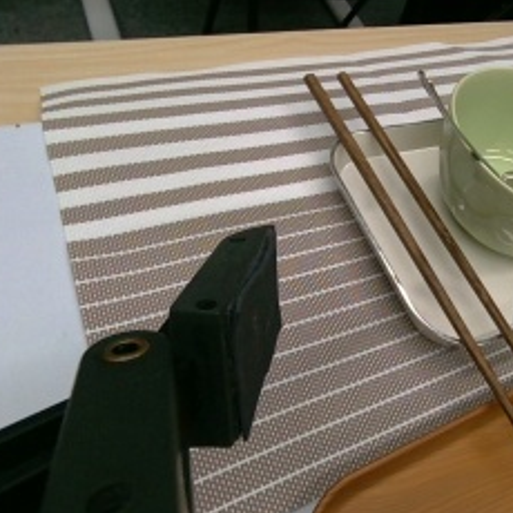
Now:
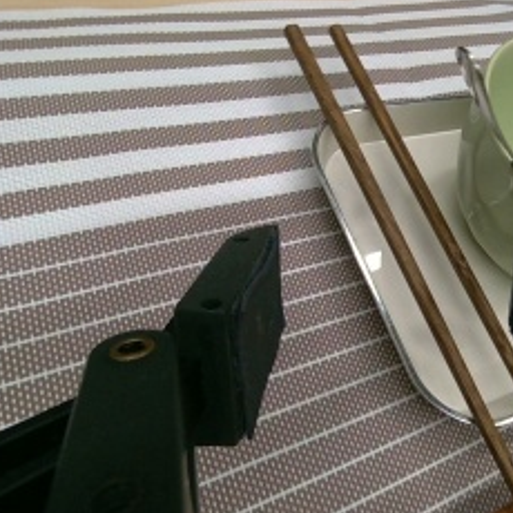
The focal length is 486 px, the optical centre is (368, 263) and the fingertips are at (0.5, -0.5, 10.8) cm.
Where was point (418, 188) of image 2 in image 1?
[413, 188]
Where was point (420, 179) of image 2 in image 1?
[414, 181]
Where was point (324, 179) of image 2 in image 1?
[341, 183]
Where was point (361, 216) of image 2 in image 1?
[370, 208]
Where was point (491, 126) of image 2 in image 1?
[457, 130]
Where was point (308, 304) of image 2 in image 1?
[333, 271]
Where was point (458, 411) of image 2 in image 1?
[449, 336]
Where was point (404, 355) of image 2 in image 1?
[408, 305]
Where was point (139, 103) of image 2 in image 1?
[200, 136]
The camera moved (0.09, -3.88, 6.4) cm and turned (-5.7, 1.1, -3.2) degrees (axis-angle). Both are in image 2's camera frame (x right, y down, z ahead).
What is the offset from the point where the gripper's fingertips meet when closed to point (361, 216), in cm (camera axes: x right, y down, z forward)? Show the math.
Same point in image 1: (370, 208)
Lens distortion: small
With the camera's turn undone = (370, 208) rotated by (5.7, -1.1, 3.2) degrees = (365, 158)
Disparity in y = 158 − 216 = -58 px
Pixels from centre = 158 − 263 = -105 px
Depth = (focal length × move down − pixels from centre × move ahead) ÷ disparity = (486 × (-3.88) − (-105) × 6.4) ÷ (-58) = (-1885.68 − (-672)) ÷ (-58) = -1213.68 ÷ (-58) = 20.9 cm
Right of the camera = (x − centre x) × depth ÷ focal length = (361 − 368) × 20.9 ÷ 486 = -0.3 cm
Down from the camera = (y − centre y) × depth ÷ focal length = (216 − 263) × 20.9 ÷ 486 = -2.0 cm
Offset = (right, down, depth) − fingertips = (-0.3, -2.0, 20.9) − (0.5, -0.5, 10.8) = (-0.8, -1.5, 10.1) cm
Between the fingers? no
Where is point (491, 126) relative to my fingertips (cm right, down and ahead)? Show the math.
Same point in image 1: (457, 130)
Lens distortion: small
With the camera's turn undone = (457, 130) rotated by (5.7, -1.1, 3.2) degrees = (459, 82)
Disparity in y = 82 − 126 = -44 px
Pixels from centre = 82 − 263 = -181 px
Depth = (focal length × move down − pixels from centre × move ahead) ÷ disparity = (486 × (-3.88) − (-181) × 6.4) ÷ (-44) = (-1885.68 − (-1158.4)) ÷ (-44) = -727.28 ÷ (-44) = 16.5 cm
Right of the camera = (x − centre x) × depth ÷ focal length = (491 − 368) × 16.5 ÷ 486 = 4.2 cm
Down from the camera = (y − centre y) × depth ÷ focal length = (126 − 263) × 16.5 ÷ 486 = -4.7 cm
Offset = (right, down, depth) − fingertips = (4.2, -4.7, 16.5) − (0.5, -0.5, 10.8) = (3.7, -4.2, 5.7) cm
Between the fingers? no
